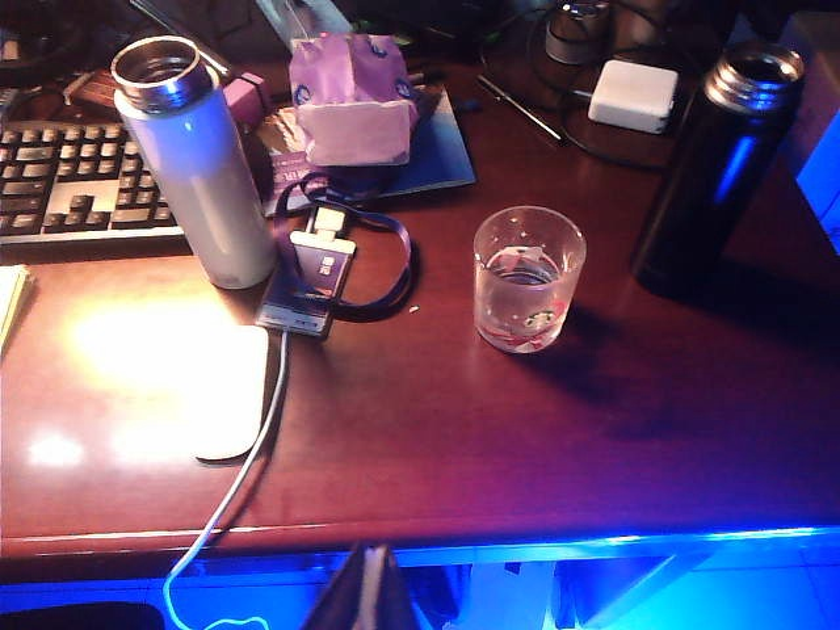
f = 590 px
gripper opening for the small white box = 3.0 in
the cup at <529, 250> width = 2.8 in
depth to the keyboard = 22.0 in
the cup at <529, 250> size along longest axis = 4.5 in
